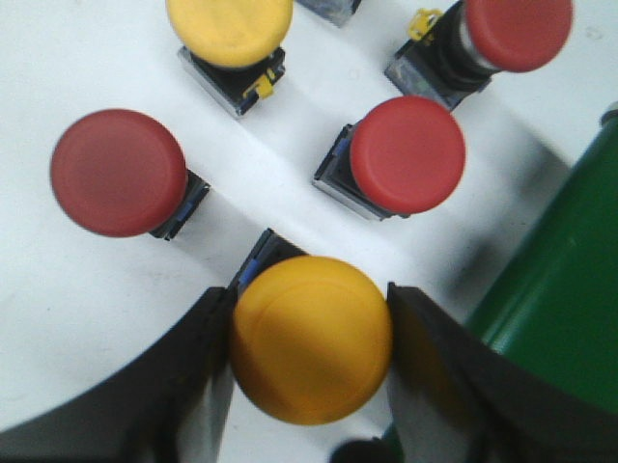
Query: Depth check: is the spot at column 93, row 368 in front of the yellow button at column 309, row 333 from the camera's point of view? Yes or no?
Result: No
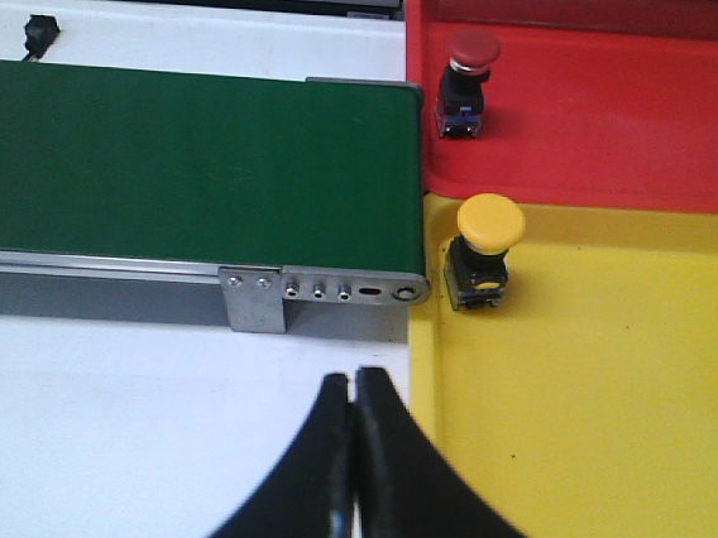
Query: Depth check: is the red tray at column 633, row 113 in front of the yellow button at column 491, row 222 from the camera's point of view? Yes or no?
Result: No
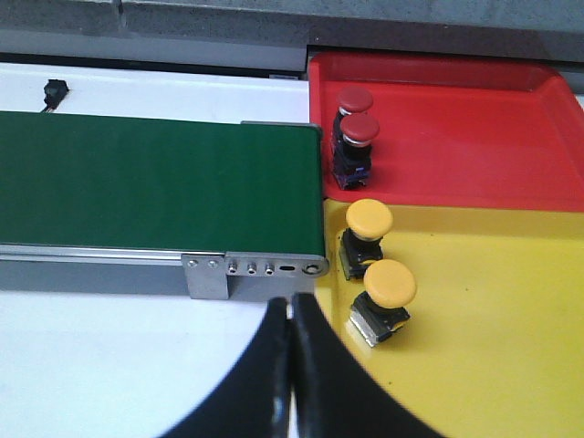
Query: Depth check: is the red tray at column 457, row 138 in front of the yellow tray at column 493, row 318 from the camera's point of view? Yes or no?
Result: No
